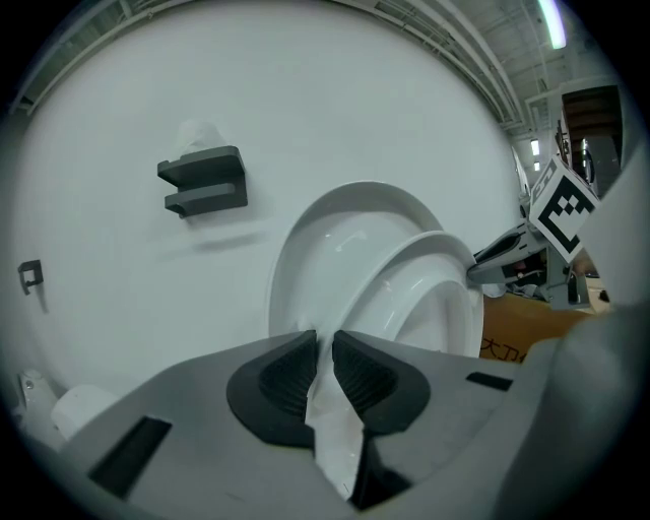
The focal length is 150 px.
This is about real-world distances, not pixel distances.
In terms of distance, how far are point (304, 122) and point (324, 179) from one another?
0.177m

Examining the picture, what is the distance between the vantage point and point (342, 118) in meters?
0.361

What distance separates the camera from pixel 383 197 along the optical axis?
22.0cm

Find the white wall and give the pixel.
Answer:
[334,91]

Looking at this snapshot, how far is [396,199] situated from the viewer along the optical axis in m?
0.225

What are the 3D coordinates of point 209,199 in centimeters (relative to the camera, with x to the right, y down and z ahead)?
(-22.0, -11.3, 24.5)

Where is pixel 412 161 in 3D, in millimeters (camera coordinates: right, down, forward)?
(322, -349, 456)

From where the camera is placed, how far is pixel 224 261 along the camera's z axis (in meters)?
0.317

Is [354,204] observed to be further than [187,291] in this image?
No

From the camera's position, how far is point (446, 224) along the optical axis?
541 millimetres

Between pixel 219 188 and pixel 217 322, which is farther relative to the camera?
pixel 217 322

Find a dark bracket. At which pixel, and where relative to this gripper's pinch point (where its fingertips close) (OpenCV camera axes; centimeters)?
[204, 181], offset (-26.8, -22.1, 15.3)

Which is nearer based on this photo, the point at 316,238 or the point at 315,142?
the point at 316,238

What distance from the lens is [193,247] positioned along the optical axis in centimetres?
29.1

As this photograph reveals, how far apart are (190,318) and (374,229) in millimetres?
464

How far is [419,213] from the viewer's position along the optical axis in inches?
9.37

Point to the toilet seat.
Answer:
(433, 279)

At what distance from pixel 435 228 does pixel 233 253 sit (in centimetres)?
42.1

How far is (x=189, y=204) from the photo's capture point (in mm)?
237

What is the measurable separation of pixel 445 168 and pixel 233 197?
2.687 ft

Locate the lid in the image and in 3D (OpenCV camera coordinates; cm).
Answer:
(326,238), at (0.3, -2.7, 20.3)
